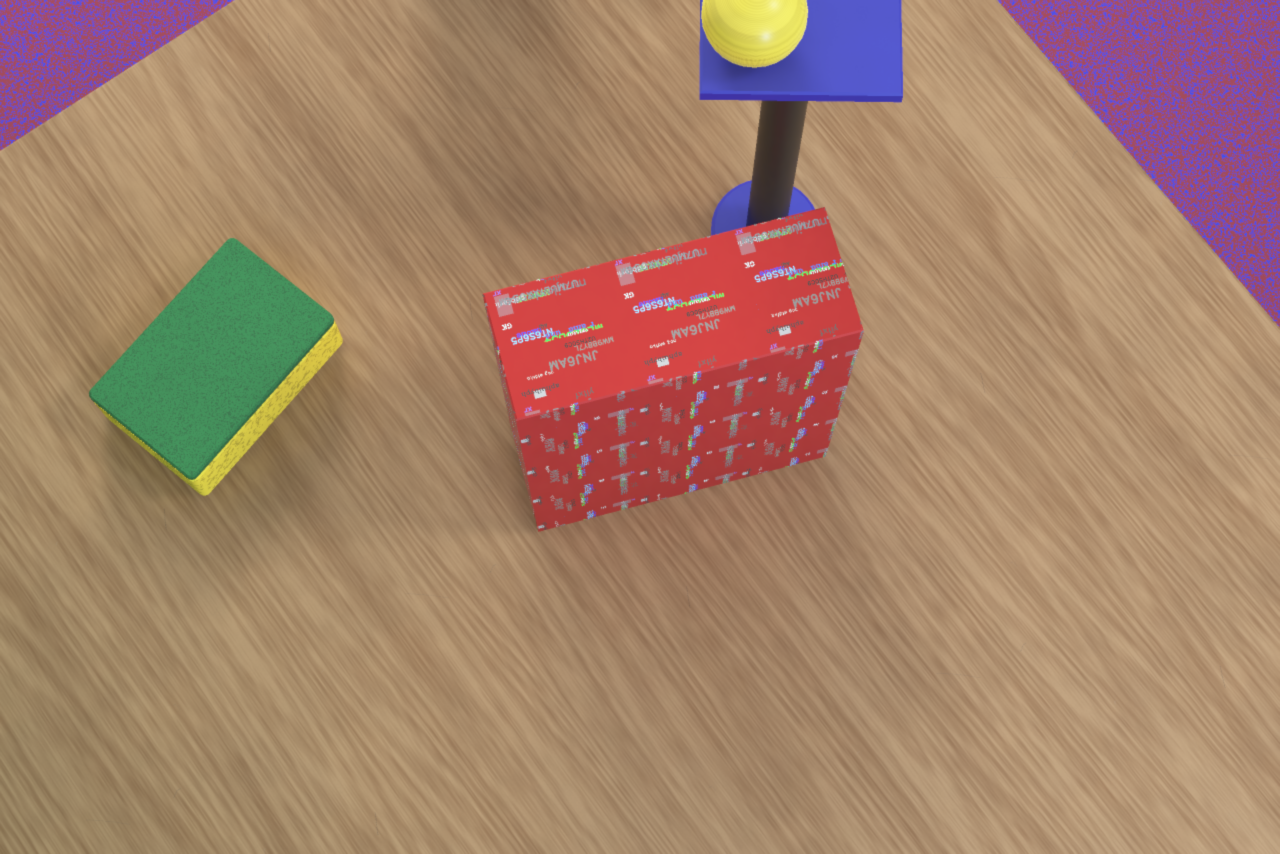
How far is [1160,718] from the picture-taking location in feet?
3.595

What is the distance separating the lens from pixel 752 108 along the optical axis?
118.8 cm

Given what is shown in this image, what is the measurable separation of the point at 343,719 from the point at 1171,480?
1.456ft

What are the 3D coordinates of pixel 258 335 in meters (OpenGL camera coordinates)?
(-0.195, 0.047, -1.112)

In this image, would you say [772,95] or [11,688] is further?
[11,688]

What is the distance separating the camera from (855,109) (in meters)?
1.188

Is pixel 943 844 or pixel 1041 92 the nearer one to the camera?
pixel 943 844

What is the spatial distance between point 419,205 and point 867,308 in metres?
0.247

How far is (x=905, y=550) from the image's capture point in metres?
1.120

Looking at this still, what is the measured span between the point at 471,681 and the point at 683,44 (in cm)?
37.0

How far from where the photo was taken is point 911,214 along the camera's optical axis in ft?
3.842

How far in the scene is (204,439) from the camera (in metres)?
1.096

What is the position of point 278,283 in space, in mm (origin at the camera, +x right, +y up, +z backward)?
(-186, 74, -1119)

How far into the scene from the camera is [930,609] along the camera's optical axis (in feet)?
3.646

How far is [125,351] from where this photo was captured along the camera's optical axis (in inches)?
43.70

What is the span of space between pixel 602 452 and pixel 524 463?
4.0cm

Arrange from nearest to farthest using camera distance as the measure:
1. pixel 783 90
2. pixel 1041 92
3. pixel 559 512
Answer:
pixel 783 90 < pixel 559 512 < pixel 1041 92

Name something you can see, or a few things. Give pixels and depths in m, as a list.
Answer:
- box (676, 366): 0.930 m
